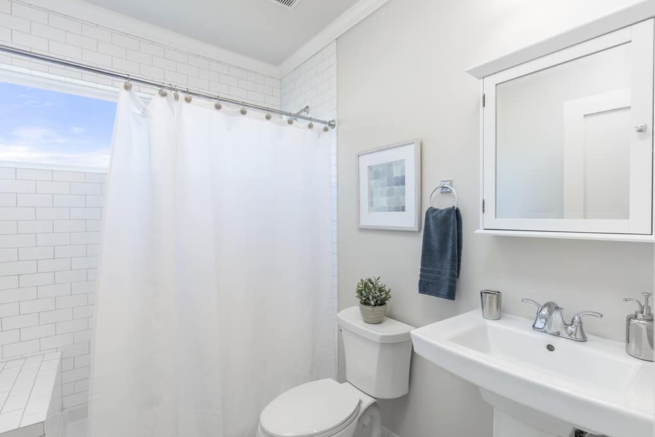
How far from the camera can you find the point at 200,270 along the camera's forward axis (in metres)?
1.71

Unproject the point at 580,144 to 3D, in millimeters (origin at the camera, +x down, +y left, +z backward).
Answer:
(-256, -871, -1067)

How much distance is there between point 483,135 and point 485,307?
717 mm

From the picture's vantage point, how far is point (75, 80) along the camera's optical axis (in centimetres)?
200

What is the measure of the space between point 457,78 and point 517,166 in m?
0.55

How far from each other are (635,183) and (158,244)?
1914 millimetres

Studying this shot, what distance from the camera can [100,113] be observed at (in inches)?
85.5

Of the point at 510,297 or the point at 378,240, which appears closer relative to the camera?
the point at 510,297

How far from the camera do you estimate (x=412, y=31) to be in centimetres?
169

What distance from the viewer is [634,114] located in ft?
3.01

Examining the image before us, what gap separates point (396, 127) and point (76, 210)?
2.09 m

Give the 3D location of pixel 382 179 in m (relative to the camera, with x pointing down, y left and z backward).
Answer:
(-0.23, -0.33, -1.87)

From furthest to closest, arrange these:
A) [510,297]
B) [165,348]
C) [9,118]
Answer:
[9,118], [165,348], [510,297]

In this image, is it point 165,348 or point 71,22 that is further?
point 71,22

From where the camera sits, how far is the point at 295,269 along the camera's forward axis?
209cm

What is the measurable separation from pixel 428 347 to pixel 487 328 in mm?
337

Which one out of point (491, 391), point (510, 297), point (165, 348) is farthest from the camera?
point (165, 348)

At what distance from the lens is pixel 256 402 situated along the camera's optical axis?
6.28 ft

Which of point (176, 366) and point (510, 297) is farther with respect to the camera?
point (176, 366)

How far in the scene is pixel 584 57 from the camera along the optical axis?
103 centimetres

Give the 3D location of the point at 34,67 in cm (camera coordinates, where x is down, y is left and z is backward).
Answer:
(-92, 178, -188)

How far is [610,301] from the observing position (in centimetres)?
105

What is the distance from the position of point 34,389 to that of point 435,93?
249cm
